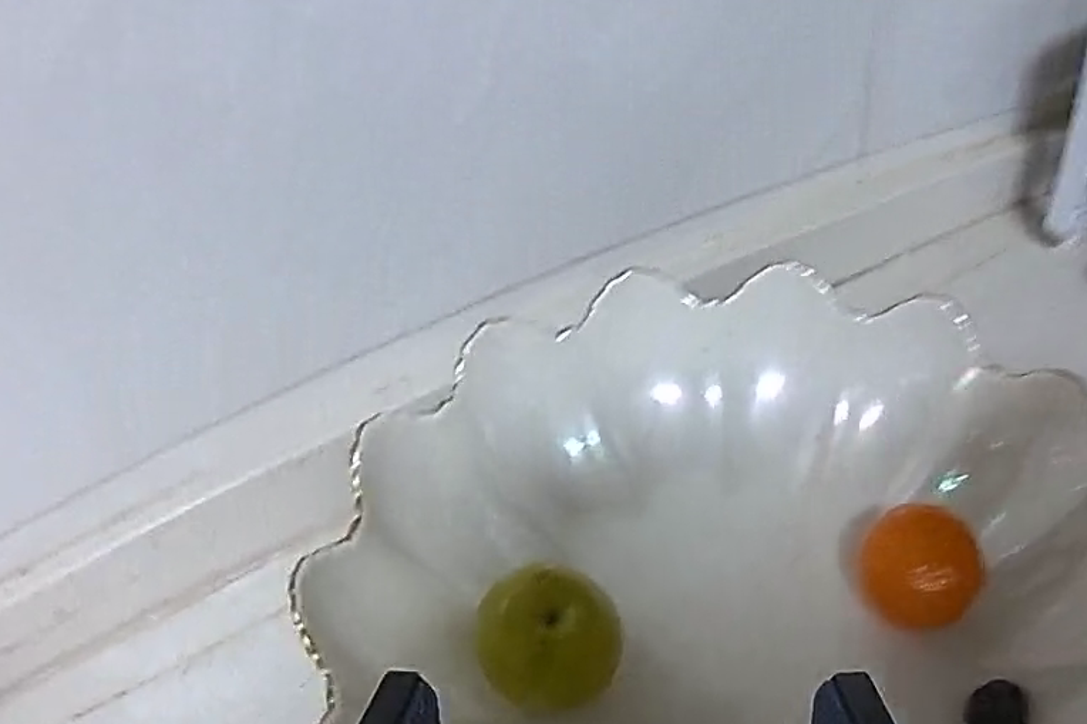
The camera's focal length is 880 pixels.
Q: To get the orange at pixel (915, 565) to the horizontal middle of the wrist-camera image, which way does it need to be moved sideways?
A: left
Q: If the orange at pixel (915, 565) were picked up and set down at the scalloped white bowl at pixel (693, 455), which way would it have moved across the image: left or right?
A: left
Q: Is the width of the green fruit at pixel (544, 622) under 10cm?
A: yes
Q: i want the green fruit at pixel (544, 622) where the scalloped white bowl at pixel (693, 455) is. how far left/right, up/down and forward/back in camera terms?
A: 5.2cm right, 5.2cm up and 8.7cm forward
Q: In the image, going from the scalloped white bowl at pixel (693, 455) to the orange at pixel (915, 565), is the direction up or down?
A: down
